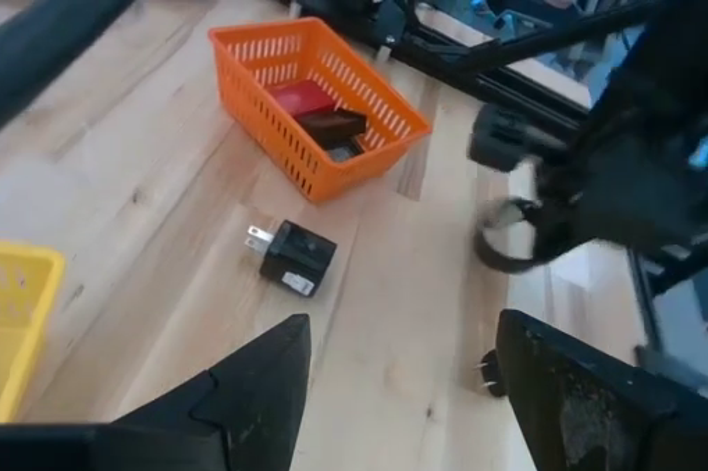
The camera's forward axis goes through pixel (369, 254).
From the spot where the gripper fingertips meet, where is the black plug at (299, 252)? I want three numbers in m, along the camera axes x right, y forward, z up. (-0.052, 0.166, 0.021)
